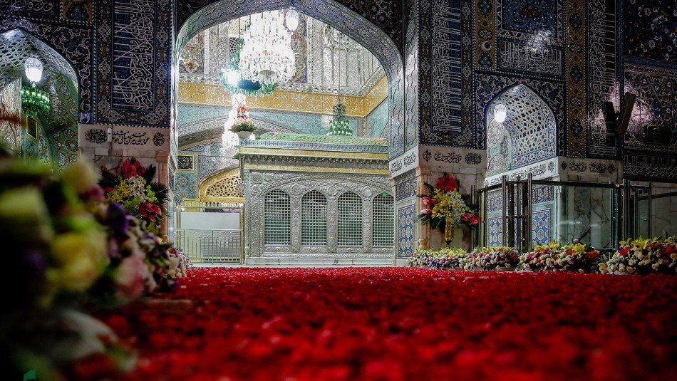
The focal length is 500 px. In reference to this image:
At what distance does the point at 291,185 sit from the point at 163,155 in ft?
14.0

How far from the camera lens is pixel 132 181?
20.6 feet

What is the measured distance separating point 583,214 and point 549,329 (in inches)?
261

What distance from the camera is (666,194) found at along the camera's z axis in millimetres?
5777

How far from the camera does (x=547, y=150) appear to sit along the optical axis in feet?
26.1

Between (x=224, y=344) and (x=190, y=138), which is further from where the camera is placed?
(x=190, y=138)

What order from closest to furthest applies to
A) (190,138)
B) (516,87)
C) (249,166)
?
1. (516,87)
2. (249,166)
3. (190,138)

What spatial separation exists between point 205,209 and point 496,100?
9.02m

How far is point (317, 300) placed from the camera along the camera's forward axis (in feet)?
7.00

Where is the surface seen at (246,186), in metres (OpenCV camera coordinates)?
(-1.93, -0.09, 10.47)

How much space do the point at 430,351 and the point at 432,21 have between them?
726 cm

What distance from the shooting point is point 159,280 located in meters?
2.46

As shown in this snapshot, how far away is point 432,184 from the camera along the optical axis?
24.7 ft

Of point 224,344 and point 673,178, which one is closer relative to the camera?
point 224,344

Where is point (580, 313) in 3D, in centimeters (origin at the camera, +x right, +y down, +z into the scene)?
(86, 44, 178)

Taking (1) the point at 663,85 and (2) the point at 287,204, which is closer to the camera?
(1) the point at 663,85

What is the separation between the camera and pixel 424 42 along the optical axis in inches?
297

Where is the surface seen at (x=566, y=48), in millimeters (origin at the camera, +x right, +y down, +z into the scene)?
(3639, -2267, 8008)

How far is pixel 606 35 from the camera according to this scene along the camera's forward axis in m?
8.16

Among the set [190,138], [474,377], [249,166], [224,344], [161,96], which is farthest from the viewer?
[190,138]

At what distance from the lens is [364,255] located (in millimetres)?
10727

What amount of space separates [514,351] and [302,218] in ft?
31.3

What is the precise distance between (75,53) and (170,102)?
4.25 feet
